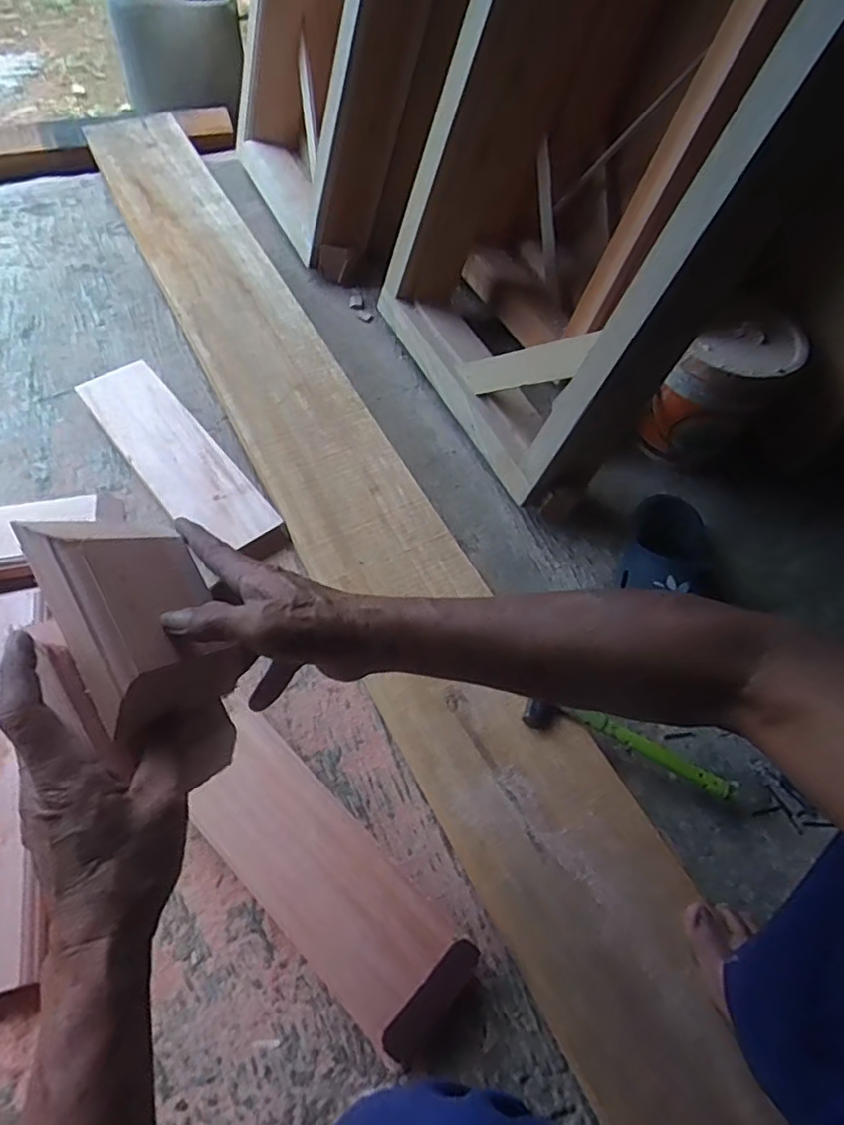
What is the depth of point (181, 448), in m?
0.853
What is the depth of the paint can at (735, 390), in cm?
88.8
